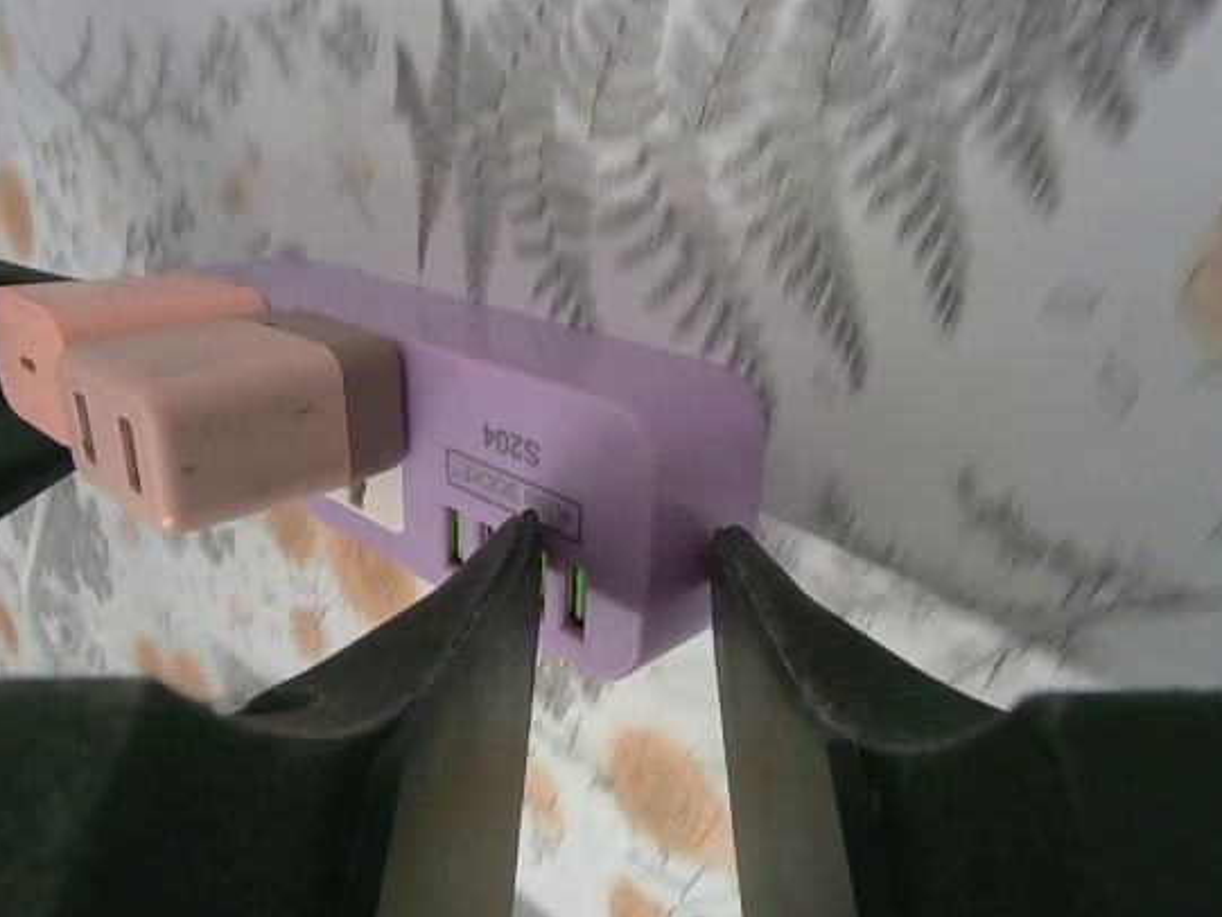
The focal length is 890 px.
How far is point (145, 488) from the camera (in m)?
0.14
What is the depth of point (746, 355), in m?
0.15
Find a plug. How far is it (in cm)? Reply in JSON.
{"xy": [208, 421], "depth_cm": 14.0}
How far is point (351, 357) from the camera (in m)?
0.16
